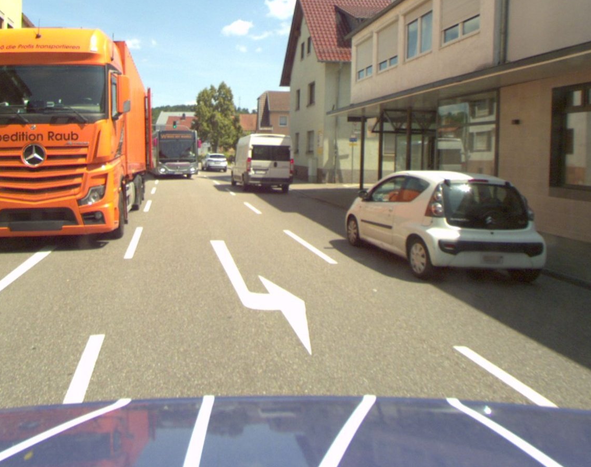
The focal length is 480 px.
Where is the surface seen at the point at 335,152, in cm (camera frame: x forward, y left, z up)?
(2637, -192, 443)

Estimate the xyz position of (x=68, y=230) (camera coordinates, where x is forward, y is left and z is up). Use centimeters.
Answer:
(724, 370, 2)

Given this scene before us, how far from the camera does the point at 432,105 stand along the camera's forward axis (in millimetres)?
15091

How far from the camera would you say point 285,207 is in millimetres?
16288

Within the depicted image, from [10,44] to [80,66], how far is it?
1230 millimetres

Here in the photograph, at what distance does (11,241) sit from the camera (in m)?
7.02

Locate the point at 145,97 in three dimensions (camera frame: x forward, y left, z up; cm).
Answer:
(1569, 535, 476)

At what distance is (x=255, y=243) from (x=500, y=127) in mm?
6560

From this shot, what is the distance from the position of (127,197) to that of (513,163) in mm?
8675

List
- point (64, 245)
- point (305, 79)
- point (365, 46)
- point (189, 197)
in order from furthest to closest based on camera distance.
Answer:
point (305, 79) > point (365, 46) > point (189, 197) > point (64, 245)

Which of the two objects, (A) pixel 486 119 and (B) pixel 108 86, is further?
(A) pixel 486 119

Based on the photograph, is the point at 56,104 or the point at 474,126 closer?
the point at 56,104

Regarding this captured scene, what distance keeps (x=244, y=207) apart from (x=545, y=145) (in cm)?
832

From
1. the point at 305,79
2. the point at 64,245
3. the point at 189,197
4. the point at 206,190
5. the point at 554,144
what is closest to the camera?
the point at 64,245

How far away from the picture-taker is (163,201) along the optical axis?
641 inches

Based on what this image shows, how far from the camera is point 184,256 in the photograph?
777 cm

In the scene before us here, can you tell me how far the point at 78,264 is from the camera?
7.13m

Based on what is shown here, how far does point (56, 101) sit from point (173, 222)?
405 centimetres

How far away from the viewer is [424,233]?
6547mm

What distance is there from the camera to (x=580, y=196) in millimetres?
10031

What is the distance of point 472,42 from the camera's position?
12302mm

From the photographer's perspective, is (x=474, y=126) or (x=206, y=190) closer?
(x=474, y=126)

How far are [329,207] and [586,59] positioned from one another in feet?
33.3
